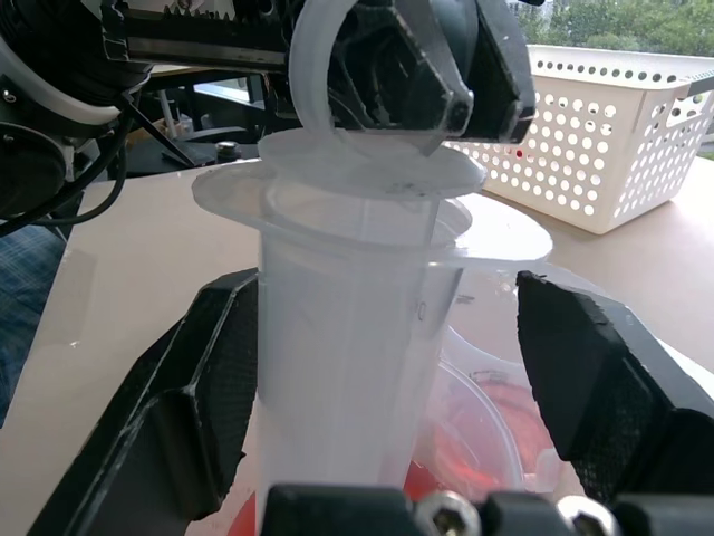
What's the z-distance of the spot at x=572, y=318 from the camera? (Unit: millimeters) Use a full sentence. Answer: The distance between the lens and the spot at x=572, y=318 is 78 mm.
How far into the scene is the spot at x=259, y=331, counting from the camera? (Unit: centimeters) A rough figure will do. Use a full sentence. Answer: The estimated depth of the spot at x=259, y=331 from the camera is 9 cm.
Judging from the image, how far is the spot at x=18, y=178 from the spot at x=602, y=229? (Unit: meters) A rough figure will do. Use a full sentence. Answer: The direct distance between the spot at x=18, y=178 and the spot at x=602, y=229 works out to 0.43 m.
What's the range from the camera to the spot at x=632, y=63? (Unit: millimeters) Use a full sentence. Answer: Measured from the camera, the spot at x=632, y=63 is 496 mm away.
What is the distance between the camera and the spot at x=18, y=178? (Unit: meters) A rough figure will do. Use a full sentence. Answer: The range from the camera to the spot at x=18, y=178 is 0.22 m.
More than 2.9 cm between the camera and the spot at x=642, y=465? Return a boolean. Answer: True
